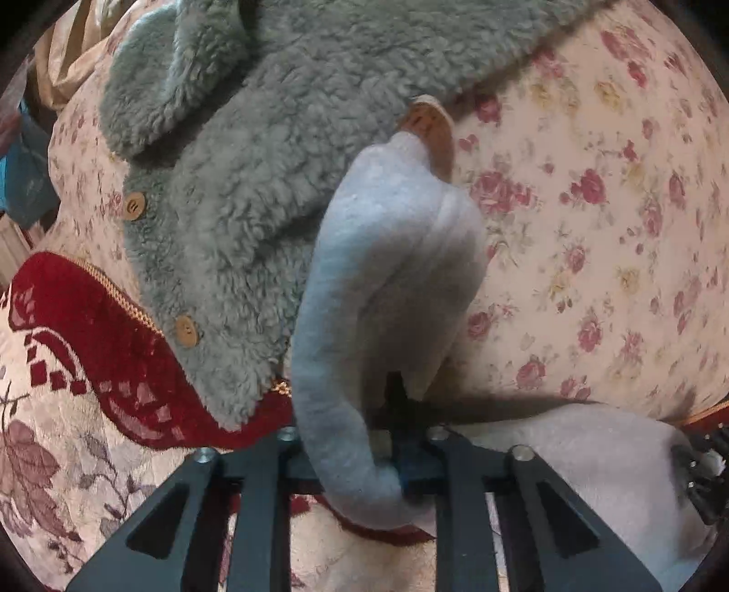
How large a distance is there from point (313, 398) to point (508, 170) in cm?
17.3

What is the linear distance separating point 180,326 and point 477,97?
27.6cm

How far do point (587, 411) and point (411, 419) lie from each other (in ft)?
0.60

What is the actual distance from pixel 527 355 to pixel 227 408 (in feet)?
0.79

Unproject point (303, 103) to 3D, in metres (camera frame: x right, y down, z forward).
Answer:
(-0.030, -0.103, 0.112)

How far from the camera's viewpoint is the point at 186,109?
11.7 cm

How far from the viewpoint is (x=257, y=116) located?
11.7 cm

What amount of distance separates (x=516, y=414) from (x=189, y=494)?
0.23 m

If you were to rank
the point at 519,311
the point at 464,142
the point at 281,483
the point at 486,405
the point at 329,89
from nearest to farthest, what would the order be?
the point at 281,483 < the point at 329,89 < the point at 464,142 < the point at 519,311 < the point at 486,405

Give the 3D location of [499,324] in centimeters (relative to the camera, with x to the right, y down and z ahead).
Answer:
(9.4, 1.2, 17.5)

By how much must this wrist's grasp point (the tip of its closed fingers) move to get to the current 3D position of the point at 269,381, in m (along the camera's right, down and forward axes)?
(-0.071, 0.023, 0.069)

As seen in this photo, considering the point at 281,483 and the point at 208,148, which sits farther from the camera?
the point at 208,148

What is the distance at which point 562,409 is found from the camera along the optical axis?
0.553 feet

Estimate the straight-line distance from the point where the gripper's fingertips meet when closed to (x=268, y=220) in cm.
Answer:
9.1

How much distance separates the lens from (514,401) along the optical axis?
0.19 meters

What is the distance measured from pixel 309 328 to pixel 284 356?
14.6 centimetres

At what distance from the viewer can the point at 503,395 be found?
0.620 feet

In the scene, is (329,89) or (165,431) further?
(165,431)

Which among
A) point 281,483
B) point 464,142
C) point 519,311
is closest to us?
point 281,483

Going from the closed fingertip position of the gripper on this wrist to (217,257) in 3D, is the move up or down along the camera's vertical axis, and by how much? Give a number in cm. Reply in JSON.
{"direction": "up", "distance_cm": 6.3}

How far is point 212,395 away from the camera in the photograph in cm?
20.2

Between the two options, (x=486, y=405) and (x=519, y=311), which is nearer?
(x=519, y=311)

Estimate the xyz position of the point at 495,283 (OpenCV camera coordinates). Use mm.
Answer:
(88, -15, 169)

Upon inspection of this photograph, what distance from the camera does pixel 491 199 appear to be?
6.15 inches

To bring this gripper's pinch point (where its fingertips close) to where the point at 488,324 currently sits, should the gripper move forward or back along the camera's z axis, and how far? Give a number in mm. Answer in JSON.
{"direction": "forward", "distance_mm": 46}

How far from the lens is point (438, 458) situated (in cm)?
7.2

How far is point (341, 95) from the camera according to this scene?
110 millimetres
